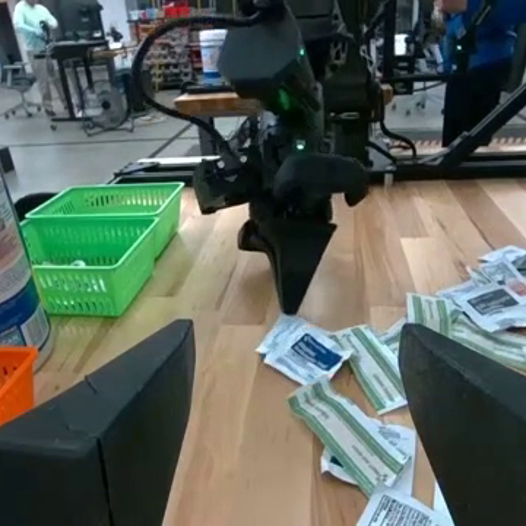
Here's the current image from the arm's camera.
Would cropping away the left half of this picture keep the green bin @ (105, 241) in view?
no

For a person standing where the camera is and facing the same way, which hand, right or left, is nearer to the green bin @ (105, 241)?
left

